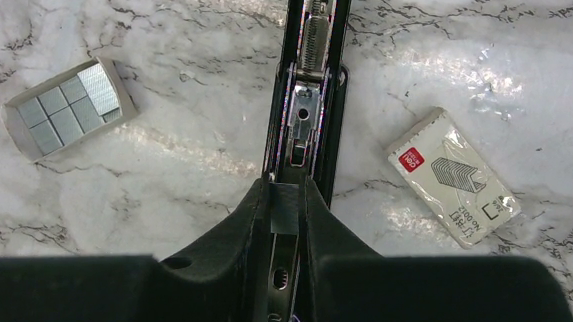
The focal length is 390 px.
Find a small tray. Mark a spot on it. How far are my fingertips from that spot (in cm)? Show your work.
Where the fingertips would meet: at (286, 190), depth: about 14.9 cm
Small tray: at (20, 135), depth: about 18.5 cm
Ahead = object depth - fingertip depth = 18.5 - 14.9 = 3.6 cm
Right of the fingertips: about -12.8 cm
Down from the fingertips: about -2.1 cm
Distance = sqrt(ahead^2 + right^2 + down^2) = sqrt(3.6^2 + (-12.8)^2 + (-2.1)^2) = 13.5 cm
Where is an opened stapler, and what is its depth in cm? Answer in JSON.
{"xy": [320, 16], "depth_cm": 14.9}
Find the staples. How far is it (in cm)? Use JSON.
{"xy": [65, 108], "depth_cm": 18.5}
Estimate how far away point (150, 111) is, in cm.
18.9
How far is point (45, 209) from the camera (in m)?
0.203
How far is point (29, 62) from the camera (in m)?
0.190
